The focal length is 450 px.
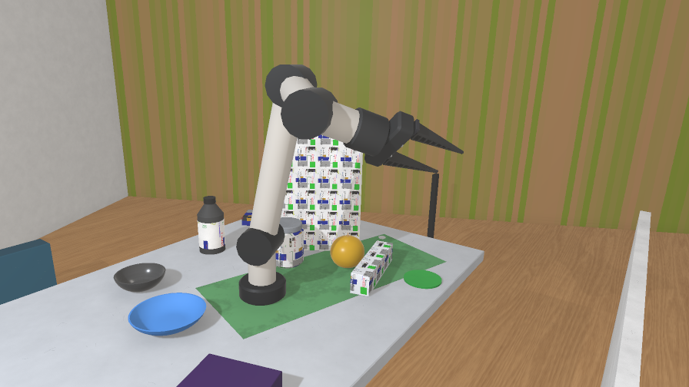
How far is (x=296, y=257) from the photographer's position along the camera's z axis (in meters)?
1.05

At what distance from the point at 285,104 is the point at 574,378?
1.78 meters

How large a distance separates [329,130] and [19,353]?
0.62m

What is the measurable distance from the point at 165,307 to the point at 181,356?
0.15 meters

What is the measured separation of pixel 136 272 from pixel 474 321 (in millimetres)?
1708

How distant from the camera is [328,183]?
3.647ft

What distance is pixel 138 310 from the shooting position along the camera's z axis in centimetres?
82.6

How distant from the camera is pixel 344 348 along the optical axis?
2.524ft

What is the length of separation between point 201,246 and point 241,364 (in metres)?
0.51

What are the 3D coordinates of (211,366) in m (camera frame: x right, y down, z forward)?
(-0.196, 0.257, 0.662)

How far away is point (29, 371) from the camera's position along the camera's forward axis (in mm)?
693

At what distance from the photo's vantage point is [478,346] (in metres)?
2.01

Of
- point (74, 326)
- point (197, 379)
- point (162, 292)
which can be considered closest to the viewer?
point (197, 379)

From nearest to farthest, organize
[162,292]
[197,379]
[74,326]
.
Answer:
[197,379]
[74,326]
[162,292]

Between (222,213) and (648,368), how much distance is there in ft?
6.22

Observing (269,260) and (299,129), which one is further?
(269,260)

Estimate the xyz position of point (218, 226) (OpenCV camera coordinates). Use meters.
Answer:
(-0.314, 0.081, 1.111)

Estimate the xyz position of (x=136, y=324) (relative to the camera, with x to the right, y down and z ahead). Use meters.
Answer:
(-0.370, 0.233, 0.795)

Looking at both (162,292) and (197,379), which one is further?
(162,292)

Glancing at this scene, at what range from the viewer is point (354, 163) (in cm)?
109.8

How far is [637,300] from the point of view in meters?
0.60

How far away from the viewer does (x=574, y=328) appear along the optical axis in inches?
85.46

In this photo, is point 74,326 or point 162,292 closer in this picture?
point 74,326
